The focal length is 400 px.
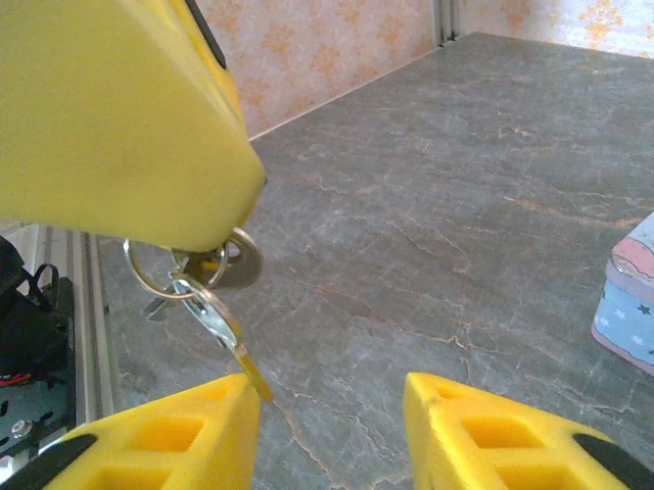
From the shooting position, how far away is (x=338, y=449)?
10.12 inches

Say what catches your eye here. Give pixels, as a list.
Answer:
- key (227, 342)

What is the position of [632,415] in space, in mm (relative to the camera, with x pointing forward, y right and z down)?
(230, 175, 101)

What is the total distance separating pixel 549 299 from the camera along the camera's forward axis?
0.297 meters

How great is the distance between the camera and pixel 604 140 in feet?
1.345

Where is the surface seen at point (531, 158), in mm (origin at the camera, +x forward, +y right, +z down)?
(419, 212, -88)

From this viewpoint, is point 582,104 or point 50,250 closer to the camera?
point 582,104

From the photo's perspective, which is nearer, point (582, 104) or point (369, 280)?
point (369, 280)

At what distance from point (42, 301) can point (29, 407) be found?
99 millimetres

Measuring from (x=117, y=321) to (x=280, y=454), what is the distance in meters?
0.232

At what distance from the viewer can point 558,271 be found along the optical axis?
1.025 feet

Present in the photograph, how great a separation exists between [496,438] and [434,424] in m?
0.013

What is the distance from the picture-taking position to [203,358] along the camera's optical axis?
0.337m

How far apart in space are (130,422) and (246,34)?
665 mm

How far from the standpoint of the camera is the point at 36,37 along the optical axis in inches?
1.47

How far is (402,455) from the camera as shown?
24.5 cm

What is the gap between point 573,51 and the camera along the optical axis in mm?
568

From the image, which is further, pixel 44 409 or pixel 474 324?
pixel 44 409
